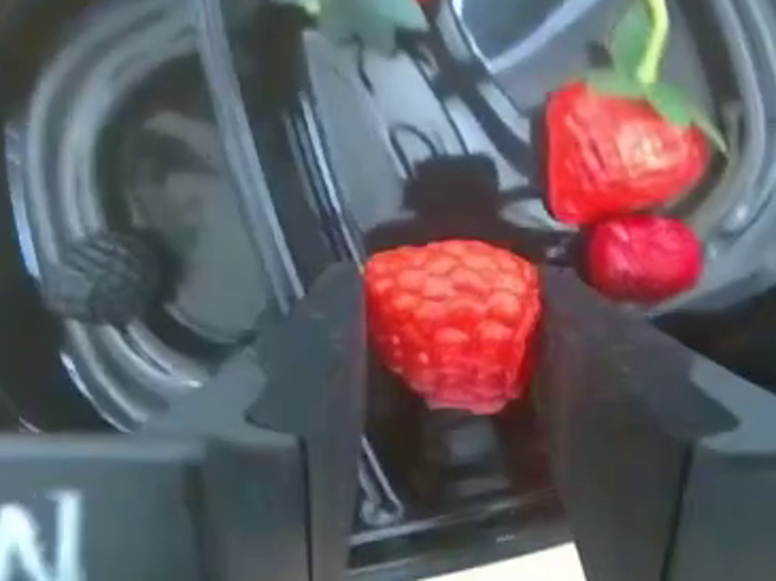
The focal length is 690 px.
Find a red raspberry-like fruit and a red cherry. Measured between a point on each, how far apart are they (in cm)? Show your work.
Red raspberry-like fruit: at (453, 320), depth ≈ 9.6 cm
Red cherry: at (645, 254), depth ≈ 13.2 cm
Difference across the image ≈ 4.1 cm
Depth difference = 13.2 − 9.6 = 3.6 cm
Total distance = √(difference across the image² + depth difference²) = √(4.1² + 3.6²) = 5.5 cm
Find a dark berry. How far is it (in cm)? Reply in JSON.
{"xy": [100, 271], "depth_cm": 15.4}
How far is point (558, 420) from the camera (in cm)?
8.9
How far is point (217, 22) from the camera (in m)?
0.131
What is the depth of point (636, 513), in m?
0.069
